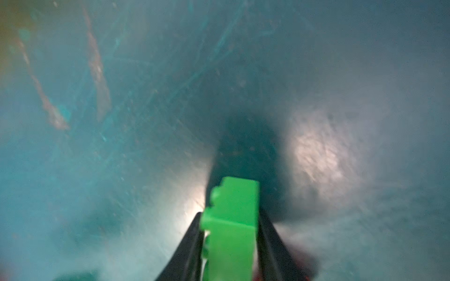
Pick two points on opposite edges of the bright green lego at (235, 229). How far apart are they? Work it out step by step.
Actual size ≈ 2.4 cm
Edges: (201, 228), (257, 231)
Size in pixels = √((257 − 201)² + (231 − 228)²) = 56 px
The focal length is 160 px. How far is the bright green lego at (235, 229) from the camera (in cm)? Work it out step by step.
Distance from the camera = focal length × actual size / size in pixels = 160 × 2.4 / 56 = 6.9 cm
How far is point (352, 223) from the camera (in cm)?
8.6
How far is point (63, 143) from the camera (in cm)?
10.7
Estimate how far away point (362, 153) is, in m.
0.077
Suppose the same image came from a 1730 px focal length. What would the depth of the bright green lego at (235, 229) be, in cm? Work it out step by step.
Distance from the camera = focal length × actual size / size in pixels = 1730 × 2.4 / 56 = 74.1 cm
